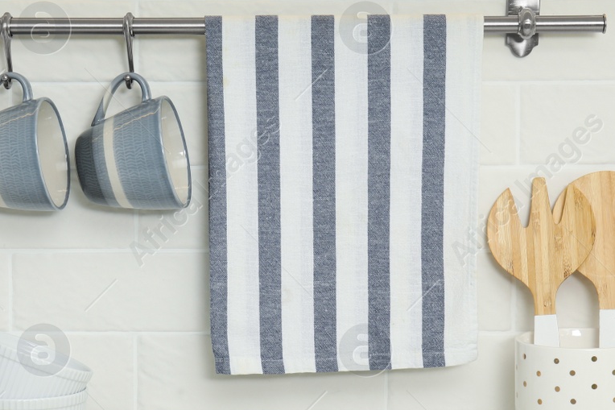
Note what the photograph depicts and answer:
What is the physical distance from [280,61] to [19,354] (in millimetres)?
400

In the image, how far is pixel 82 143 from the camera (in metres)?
1.11

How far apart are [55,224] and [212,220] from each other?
176 mm

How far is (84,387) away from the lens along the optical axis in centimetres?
101

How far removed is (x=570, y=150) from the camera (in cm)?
120

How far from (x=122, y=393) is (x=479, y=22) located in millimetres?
548

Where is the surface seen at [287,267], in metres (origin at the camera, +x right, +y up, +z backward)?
(-0.02, -0.07, -1.15)

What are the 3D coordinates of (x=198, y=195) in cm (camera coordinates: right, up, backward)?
(-12, 1, -117)

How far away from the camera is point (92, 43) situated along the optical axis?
1148 millimetres

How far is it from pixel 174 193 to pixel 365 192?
0.21m

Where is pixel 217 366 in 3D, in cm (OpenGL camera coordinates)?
(-9, -17, -114)

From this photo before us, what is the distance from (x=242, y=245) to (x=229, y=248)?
0.01 m

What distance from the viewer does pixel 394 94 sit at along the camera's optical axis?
115cm

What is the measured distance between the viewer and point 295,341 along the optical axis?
3.78 ft

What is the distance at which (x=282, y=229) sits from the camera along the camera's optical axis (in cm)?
114

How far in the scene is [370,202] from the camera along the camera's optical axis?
115cm

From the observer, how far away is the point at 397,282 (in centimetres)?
116

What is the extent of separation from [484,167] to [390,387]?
0.26m
